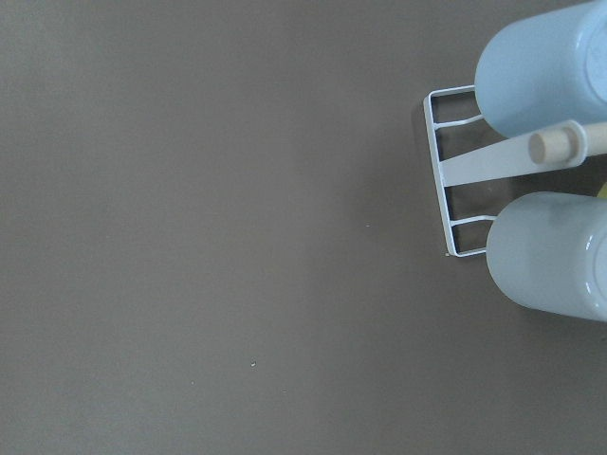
- Given 500 mm, is the spot at pixel (362, 298) nearer the camera than that? (Y/N)
- Y
- Distance between the spot at pixel (305, 350) and the spot at pixel (385, 125) please
- 194 mm
- Tell me how far it is between the spot at pixel (32, 209) and the spot at pixel (362, 298).
- 275 mm
- How far from the camera would you say the spot at pixel (385, 125) is?
- 357 mm
- Compute the depth of the spot at pixel (305, 350) in camera coordinates.
- 361 mm
